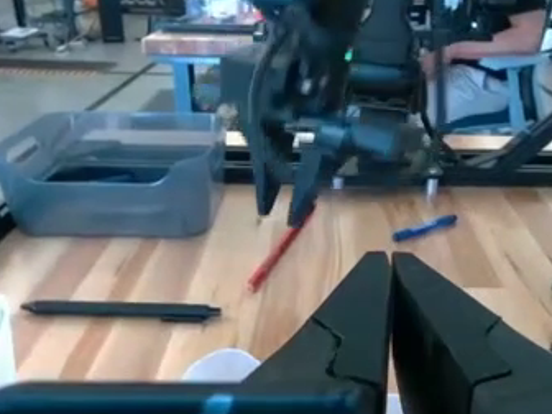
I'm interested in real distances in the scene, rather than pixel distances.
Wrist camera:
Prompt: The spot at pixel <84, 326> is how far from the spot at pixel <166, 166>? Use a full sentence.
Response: From the spot at pixel <166, 166> to the spot at pixel <84, 326> it is 26.1 cm.

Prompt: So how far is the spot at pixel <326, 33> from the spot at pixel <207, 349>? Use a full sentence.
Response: Measured point to point, the spot at pixel <326, 33> and the spot at pixel <207, 349> are 22.8 cm apart.

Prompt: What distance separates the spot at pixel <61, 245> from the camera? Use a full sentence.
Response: The camera is separated from the spot at pixel <61, 245> by 51.1 cm.

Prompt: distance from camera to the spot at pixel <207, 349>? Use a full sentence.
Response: The distance from the camera to the spot at pixel <207, 349> is 37.8 cm.

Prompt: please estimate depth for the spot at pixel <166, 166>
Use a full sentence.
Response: The distance between the lens and the spot at pixel <166, 166> is 63.0 cm.

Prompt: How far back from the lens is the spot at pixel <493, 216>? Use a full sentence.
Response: Seen from the camera, the spot at pixel <493, 216> lies at a depth of 53.3 cm.

